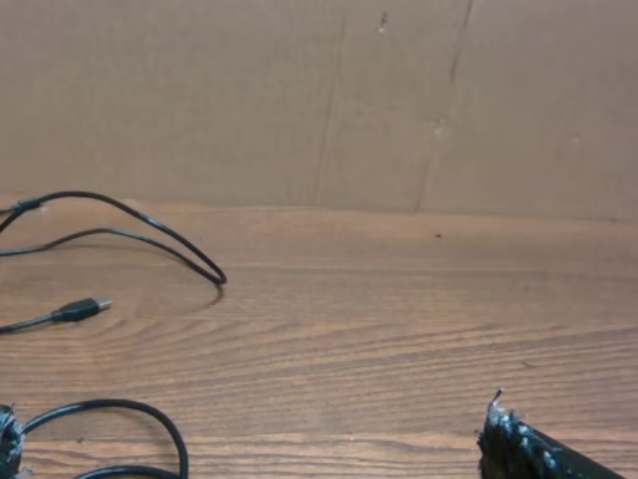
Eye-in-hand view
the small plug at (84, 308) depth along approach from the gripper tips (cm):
26.5
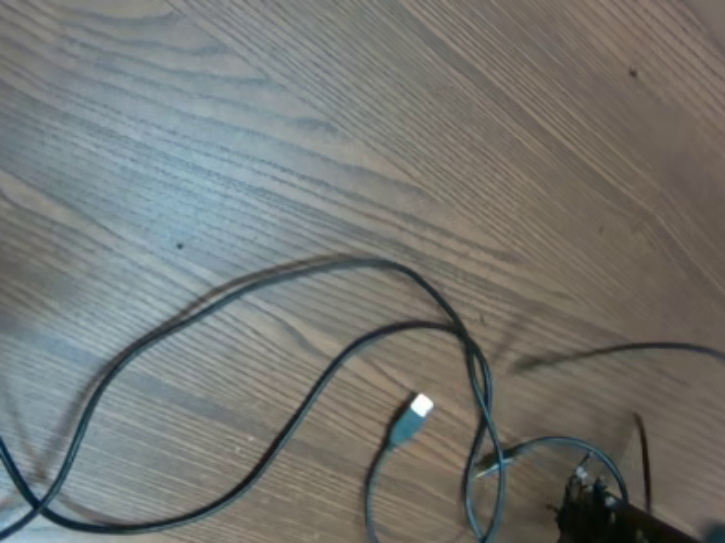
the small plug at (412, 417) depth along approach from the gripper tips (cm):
28.8
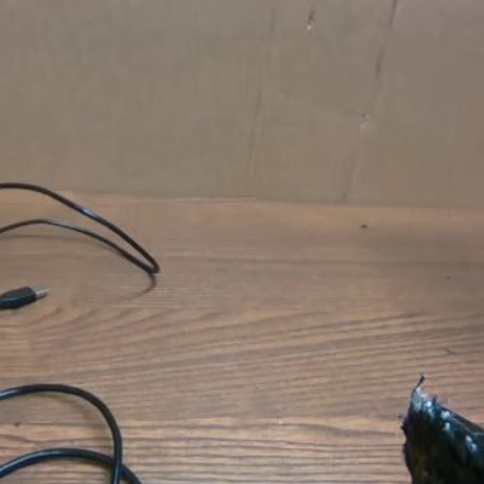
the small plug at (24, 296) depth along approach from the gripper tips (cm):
26.2
